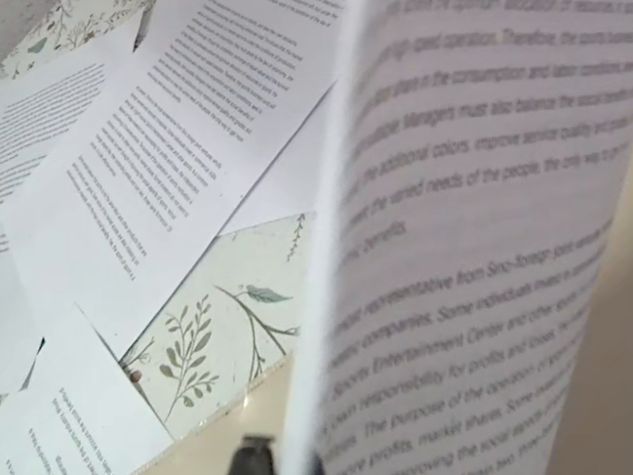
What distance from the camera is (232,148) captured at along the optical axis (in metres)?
0.378

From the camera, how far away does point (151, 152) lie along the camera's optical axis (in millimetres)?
424

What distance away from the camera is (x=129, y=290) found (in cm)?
37.2

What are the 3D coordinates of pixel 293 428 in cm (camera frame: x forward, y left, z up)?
(9.2, 0.3, -2.3)

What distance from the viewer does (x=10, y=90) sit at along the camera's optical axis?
0.615m

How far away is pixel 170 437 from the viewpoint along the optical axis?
1.020 ft

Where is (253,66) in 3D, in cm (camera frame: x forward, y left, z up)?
(40.3, 4.1, 10.3)

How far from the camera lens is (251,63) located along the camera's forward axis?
0.405 m

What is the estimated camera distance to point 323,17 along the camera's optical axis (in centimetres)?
38.5

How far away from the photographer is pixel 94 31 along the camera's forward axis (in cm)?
57.2

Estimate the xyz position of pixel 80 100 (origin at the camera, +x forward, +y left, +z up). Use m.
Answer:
(0.516, 0.194, 0.106)

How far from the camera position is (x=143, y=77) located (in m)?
0.474
